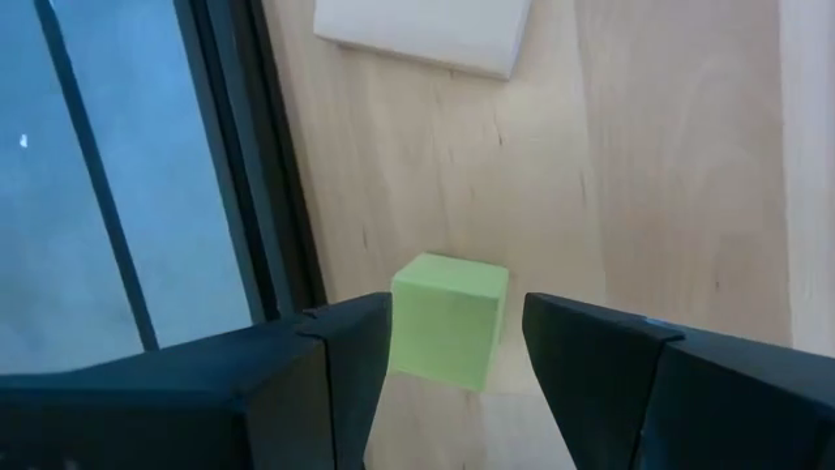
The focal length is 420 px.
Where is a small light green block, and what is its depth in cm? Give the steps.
Pixel: (448, 289)
Edge pixels: (433, 379), (454, 259)
Span in the image = √((454 − 433)² + (379 − 259)²) = 122 px
Actual span ≈ 3.7 cm
Distance from the camera = focal length × actual span ÷ span in the image = 420 × 3.7 ÷ 122 = 12.7 cm
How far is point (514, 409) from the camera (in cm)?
14.6
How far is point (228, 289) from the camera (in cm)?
18.5
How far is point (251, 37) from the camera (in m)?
0.146
